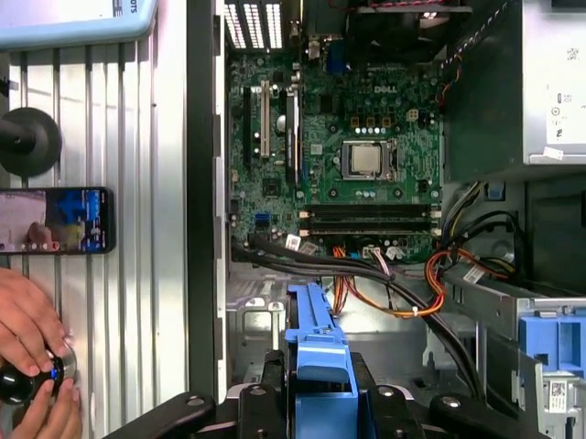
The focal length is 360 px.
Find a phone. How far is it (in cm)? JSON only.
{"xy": [54, 219], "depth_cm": 42.5}
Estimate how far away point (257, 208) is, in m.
0.42
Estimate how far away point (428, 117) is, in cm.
42.0
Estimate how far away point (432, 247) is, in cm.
42.2
